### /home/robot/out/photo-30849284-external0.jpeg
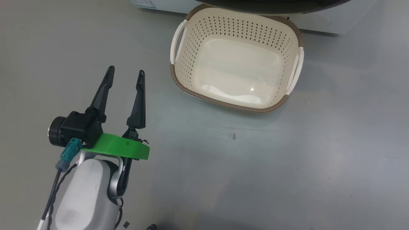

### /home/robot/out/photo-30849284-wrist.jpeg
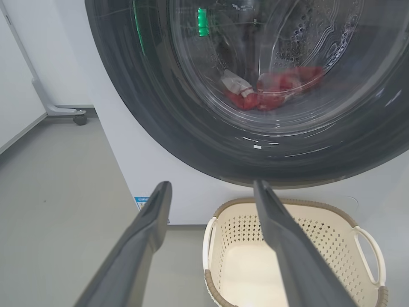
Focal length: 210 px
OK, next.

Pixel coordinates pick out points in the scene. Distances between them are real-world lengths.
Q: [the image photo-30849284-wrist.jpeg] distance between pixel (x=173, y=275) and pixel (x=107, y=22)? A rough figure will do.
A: I'd say 442 millimeters.
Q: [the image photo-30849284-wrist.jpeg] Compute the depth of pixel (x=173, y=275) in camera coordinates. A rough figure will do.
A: Around 418 millimeters.
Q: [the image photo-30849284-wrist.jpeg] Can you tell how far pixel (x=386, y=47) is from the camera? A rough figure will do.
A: Close to 276 millimeters.
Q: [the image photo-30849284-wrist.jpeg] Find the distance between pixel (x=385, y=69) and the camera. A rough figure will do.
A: 280 millimeters.
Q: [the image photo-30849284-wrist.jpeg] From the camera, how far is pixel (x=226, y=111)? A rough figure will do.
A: I'd estimate 362 millimeters.
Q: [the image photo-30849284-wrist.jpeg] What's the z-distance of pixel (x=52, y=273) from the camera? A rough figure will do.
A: Its depth is about 398 millimeters.
